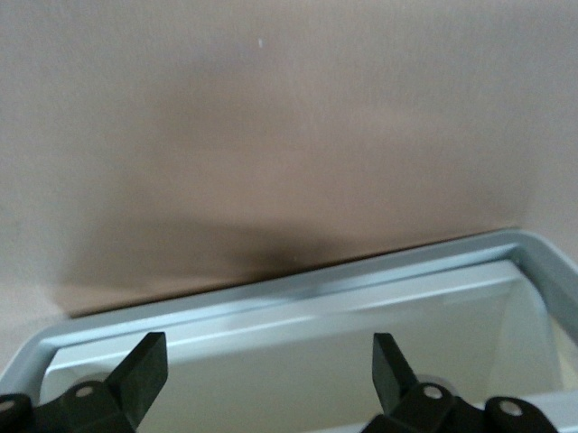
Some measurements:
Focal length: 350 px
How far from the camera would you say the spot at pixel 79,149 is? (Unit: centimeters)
It's roughly 14.4 cm from the lens.
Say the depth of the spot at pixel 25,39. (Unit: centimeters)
It's 11.9 cm away.
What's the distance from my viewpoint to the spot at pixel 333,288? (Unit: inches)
It's 7.2 in away.
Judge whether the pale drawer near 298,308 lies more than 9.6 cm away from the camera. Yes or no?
yes
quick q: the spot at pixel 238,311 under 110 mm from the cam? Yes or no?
no
